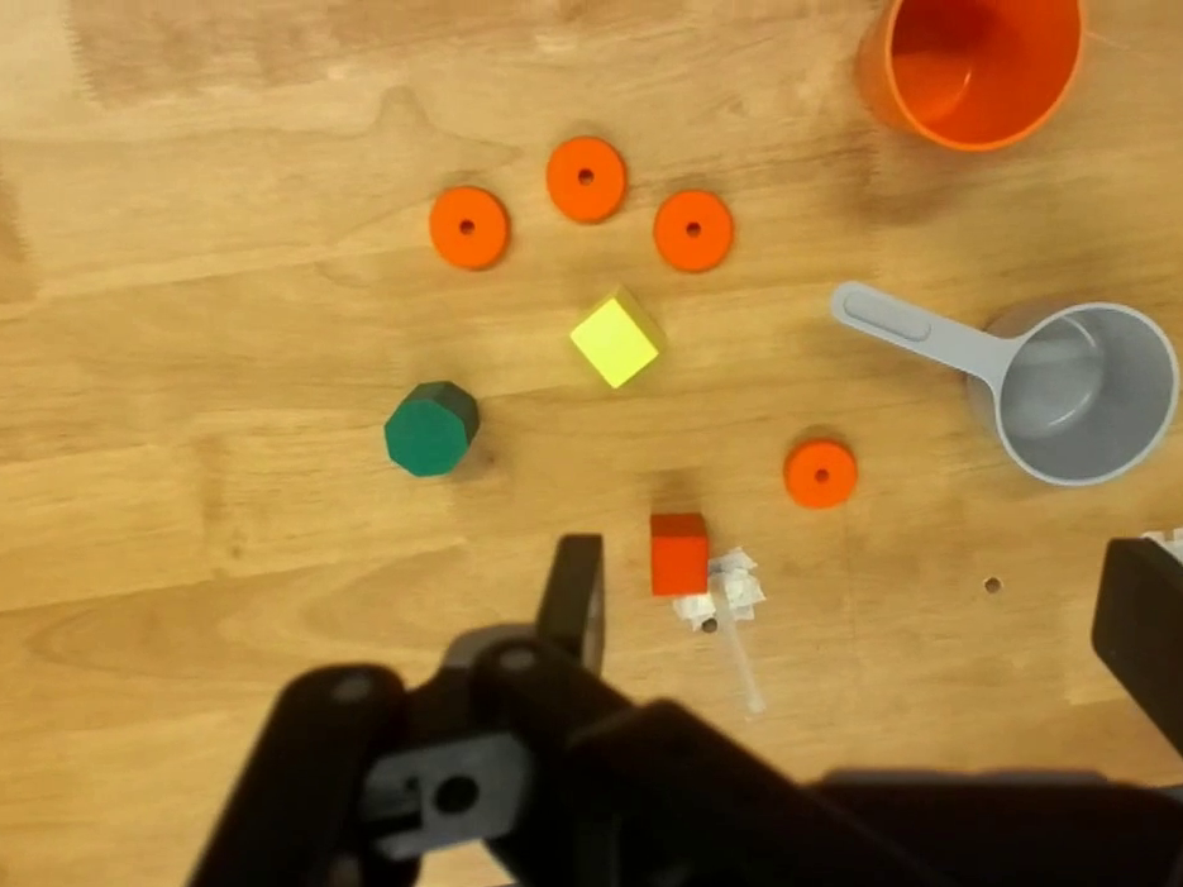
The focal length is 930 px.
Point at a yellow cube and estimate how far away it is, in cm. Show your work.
Location: (618, 342)
Opposite edges: (592, 309), (644, 368)
Span in pixels = √((644 - 592)² + (368 - 309)²) = 79 px
Actual span ≈ 3.6 cm
Distance = focal length × actual span / span in pixels = 930 × 3.6 / 79 = 42.4 cm
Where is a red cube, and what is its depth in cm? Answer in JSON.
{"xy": [680, 559], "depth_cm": 46.2}
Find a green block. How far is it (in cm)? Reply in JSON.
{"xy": [430, 432], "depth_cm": 43.2}
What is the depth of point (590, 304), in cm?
45.6
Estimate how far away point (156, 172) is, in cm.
42.6
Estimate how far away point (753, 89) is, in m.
0.432
